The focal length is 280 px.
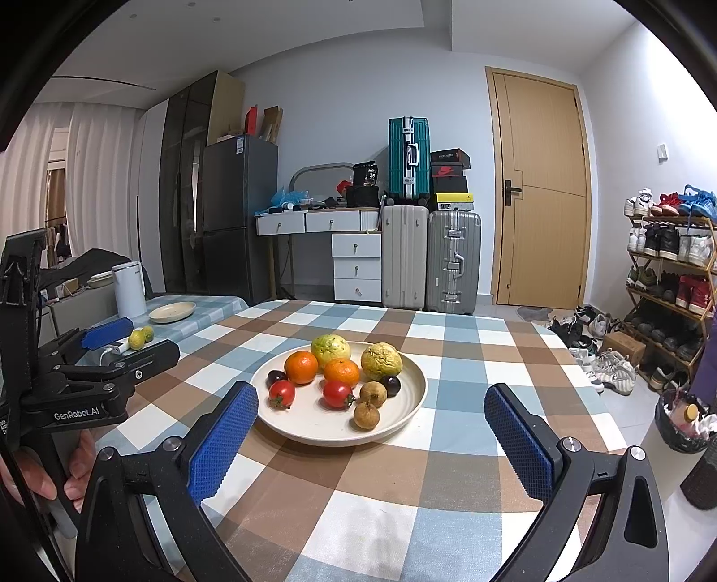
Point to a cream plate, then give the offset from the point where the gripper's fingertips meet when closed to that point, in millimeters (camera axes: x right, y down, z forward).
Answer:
(403, 403), offset (34, 67, 160)

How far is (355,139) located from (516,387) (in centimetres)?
239.7

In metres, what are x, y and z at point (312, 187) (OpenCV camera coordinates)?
(-0.527, -1.084, 2.240)

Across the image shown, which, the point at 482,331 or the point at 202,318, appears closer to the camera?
the point at 482,331

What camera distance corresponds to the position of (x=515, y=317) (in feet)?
6.443

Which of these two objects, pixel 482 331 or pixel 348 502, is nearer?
pixel 348 502

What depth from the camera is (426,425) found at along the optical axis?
25.7 cm

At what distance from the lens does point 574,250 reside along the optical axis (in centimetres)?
197.5

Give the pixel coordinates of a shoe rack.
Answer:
(667, 278)

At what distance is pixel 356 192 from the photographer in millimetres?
1806

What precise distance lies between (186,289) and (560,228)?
11.926 feet

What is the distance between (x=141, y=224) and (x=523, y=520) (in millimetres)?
3683

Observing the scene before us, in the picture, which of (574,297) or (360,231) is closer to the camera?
(360,231)

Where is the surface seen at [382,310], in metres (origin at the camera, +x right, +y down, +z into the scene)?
(0.024, 0.003, 0.615)

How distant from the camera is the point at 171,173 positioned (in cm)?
201.0

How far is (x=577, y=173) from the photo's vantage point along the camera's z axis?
175.7cm

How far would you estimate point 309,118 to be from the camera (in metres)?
2.071

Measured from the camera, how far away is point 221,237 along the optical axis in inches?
79.06

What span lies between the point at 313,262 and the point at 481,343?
215.0 cm
